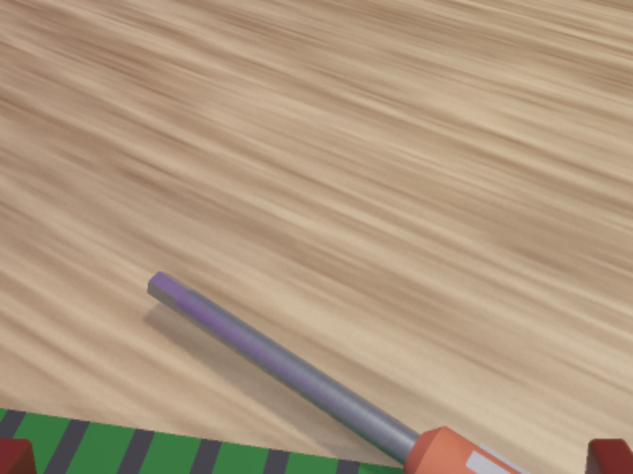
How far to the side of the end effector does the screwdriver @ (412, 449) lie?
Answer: right: 0.015 m
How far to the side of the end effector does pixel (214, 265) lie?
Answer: left: 0.034 m
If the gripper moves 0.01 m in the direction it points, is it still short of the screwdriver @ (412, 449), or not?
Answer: yes
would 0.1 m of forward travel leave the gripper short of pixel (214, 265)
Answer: no
